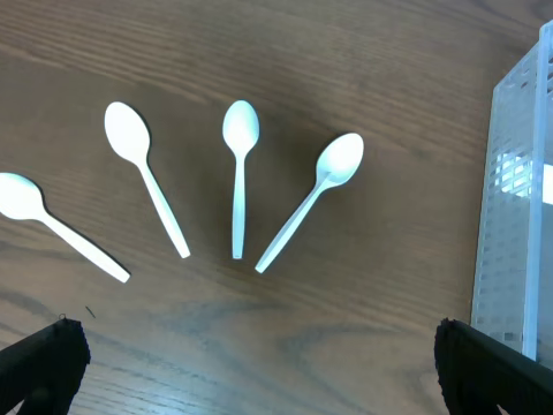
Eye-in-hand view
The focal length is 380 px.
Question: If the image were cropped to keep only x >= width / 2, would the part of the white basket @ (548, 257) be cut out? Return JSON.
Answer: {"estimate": "no"}

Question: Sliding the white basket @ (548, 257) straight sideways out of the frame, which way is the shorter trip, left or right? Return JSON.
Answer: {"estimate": "right"}

